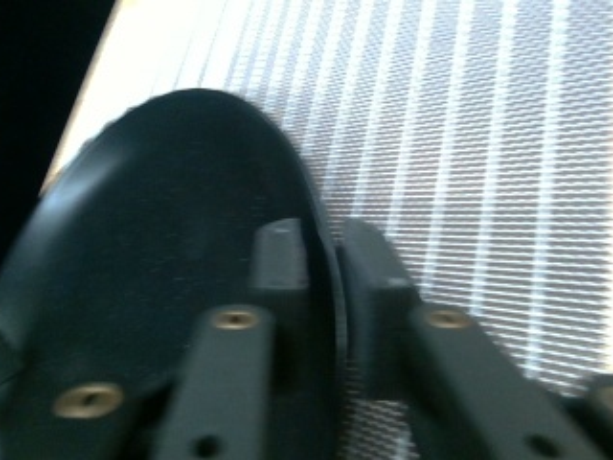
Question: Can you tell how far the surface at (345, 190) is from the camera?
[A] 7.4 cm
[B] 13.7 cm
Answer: B

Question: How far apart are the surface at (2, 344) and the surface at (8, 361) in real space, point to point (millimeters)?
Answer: 9 mm

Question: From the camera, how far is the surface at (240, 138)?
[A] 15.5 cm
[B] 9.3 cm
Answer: A

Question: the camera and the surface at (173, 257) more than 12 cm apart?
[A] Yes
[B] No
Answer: A

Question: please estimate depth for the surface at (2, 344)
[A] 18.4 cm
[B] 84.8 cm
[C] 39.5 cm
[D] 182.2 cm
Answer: A

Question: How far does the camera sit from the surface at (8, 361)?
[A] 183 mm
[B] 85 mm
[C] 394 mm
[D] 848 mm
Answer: A

